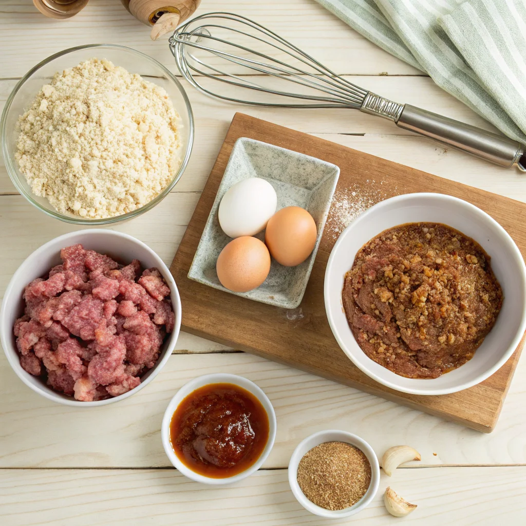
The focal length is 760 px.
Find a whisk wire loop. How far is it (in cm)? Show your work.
Location: (256, 64)
Opposite edges: (171, 37), (363, 99)
Apparent size = sqrt((363 - 171)**2 + (99 - 37)**2) = 202 px
True size ~ 19.9 cm
Depth = focal length * true size / apparent size = 760 * 19.9 / 202 = 74.9 cm
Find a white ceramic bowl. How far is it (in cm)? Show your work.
Location: (198, 386)
Opposite edges: (170, 459), (264, 393)
Apparent size = sqrt((264 - 170)**2 + (459 - 393)**2) = 115 px
True size ~ 10.3 cm
Depth = focal length * true size / apparent size = 760 * 10.3 / 115 = 68.1 cm
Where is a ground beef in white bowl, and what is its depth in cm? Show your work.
Location: (94, 325)
Opposite edges: (21, 363), (167, 285)
Apparent size = sqrt((167 - 21)**2 + (363 - 285)**2) = 166 px
True size ~ 13.1 cm
Depth = focal length * true size / apparent size = 760 * 13.1 / 166 = 60.0 cm
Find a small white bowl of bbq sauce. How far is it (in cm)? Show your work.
Location: (219, 429)
Opposite edges: (168, 457), (269, 401)
Apparent size = sqrt((269 - 168)**2 + (457 - 401)**2) = 115 px
True size ~ 10.3 cm
Depth = focal length * true size / apparent size = 760 * 10.3 / 115 = 68.1 cm
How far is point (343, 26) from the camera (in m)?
0.763
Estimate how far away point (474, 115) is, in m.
0.753
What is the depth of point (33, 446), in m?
0.704
